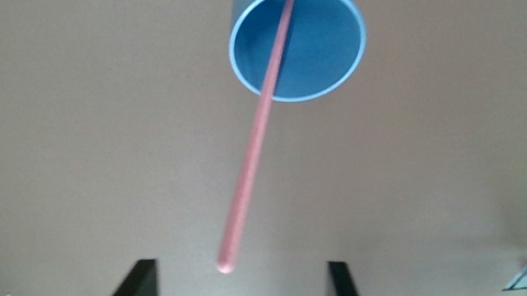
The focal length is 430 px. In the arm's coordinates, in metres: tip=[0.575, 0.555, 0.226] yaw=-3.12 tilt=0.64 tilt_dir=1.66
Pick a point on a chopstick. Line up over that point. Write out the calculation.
Chopstick: pixel (251, 158)
Where the gripper would land: (242, 201)
Offset right in the image: about 0.005 m
Offset up in the image: about 0.001 m
Image right, in the arm's axes = (cos(yaw), sin(yaw)) = (cos(-3.12), sin(-3.12)) = (-1.000, -0.022)
Image up, in the arm's axes = (-sin(yaw), cos(yaw)) = (0.022, -1.000)
Move = offset right * image right + offset up * image up = 0.005 * (-1.000, -0.022) + 0.001 * (0.022, -1.000) = (-0.005, -0.001) m
Target = tip + move = (0.575, 0.555) + (-0.005, -0.001) = (0.570, 0.554) m
Length of the move = sqrt((-0.005)^2 + (-0.001)^2) = 0.005 m
Lined up already (within 0.02 m)? 0.005 < 0.02, so yes
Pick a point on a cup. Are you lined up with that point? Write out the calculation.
Cup: pixel (298, 43)
Where the gripper would land: (242, 201)
Offset right in the image: about 0.040 m
Offset up in the image: about -0.001 m
Image right, in the arm's axes = (cos(yaw), sin(yaw)) = (cos(-3.12), sin(-3.12)) = (-1.000, -0.022)
Image up, in the arm's axes = (-sin(yaw), cos(yaw)) = (0.022, -1.000)
Move = offset right * image right + offset up * image up = 0.040 * (-1.000, -0.022) + (-0.001) * (0.022, -1.000) = (-0.040, 0.000) m
Target = tip + move = (0.575, 0.555) + (-0.040, 0.000) = (0.535, 0.555) m
Length of the move = sqrt((-0.040)^2 + 0.000^2) = 0.040 m
Lined up (within 0.02 m)? 0.040 >= 0.02, so no
